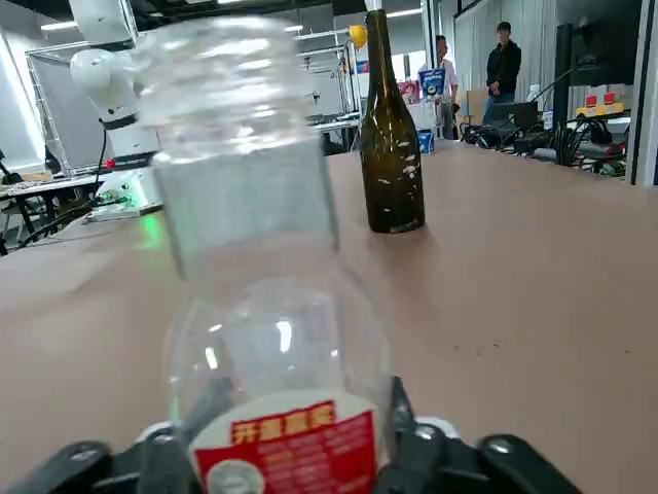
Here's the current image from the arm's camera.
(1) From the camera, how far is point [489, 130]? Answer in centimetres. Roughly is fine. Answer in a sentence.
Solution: Point [489, 130] sits about 134 cm away.
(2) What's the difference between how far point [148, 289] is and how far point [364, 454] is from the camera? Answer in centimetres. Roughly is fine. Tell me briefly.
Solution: About 41 cm.
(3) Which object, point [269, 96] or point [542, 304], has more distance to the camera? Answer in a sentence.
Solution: The more distant is point [542, 304].
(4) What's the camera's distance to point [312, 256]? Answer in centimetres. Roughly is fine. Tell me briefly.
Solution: Roughly 10 cm.
